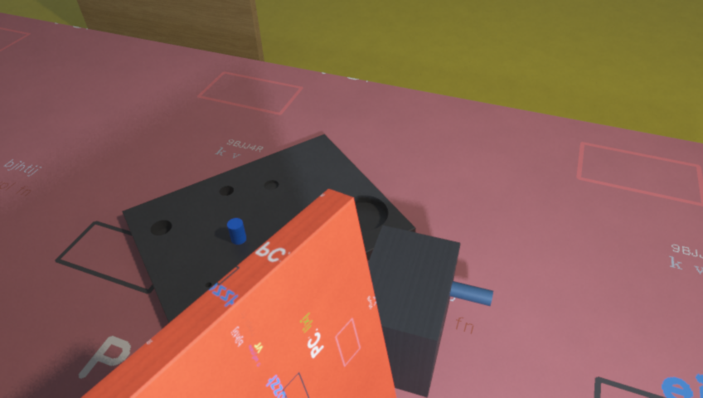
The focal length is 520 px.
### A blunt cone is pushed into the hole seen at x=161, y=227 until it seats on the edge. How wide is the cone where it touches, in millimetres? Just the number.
17

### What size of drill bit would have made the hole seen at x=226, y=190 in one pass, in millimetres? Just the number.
12

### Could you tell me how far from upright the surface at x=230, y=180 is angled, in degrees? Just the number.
90

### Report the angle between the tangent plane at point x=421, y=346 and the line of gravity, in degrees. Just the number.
0

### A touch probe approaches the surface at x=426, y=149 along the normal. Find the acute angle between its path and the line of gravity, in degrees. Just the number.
0

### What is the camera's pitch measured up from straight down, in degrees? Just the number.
46

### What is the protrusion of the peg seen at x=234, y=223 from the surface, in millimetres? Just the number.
17

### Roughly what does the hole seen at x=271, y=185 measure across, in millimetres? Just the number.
13

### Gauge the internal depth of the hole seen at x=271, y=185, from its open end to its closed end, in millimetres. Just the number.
3

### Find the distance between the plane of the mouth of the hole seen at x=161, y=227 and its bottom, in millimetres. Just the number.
10

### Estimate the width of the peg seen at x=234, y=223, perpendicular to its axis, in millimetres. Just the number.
11

